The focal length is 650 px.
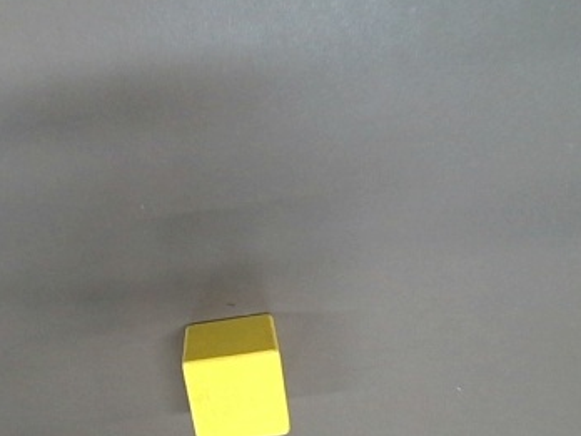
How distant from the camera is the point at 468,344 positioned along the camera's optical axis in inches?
15.09

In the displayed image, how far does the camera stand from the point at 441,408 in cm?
39.2

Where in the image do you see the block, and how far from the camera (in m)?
[236, 380], 0.322 m

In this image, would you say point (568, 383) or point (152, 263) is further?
point (568, 383)

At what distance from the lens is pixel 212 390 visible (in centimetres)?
32.3

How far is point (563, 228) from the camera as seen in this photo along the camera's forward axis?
0.37 meters

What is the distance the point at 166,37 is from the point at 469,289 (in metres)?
0.21

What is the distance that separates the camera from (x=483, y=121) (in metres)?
0.35

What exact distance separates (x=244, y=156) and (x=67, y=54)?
105mm

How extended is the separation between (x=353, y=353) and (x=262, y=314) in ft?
0.19

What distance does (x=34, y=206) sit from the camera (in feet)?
1.11

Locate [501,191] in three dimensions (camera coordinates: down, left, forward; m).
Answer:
(-0.014, -0.112, 0.362)

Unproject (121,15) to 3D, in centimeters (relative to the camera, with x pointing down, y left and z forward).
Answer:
(-10.1, 8.5, 32.1)

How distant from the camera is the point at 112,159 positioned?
1.107 ft

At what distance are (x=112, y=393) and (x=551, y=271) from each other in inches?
10.26

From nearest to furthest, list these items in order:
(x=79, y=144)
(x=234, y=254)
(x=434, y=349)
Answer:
(x=79, y=144) < (x=234, y=254) < (x=434, y=349)

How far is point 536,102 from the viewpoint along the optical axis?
352 mm

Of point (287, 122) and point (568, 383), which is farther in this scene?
point (568, 383)
